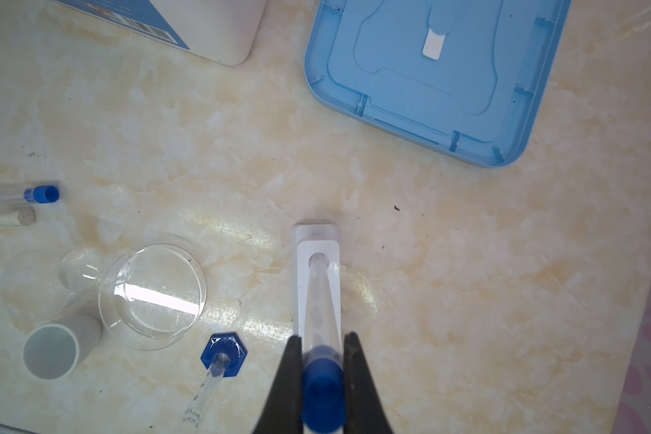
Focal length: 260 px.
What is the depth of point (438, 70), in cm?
27.4
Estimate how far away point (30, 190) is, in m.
0.24
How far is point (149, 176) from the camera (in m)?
0.26
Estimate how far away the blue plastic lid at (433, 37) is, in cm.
27.1
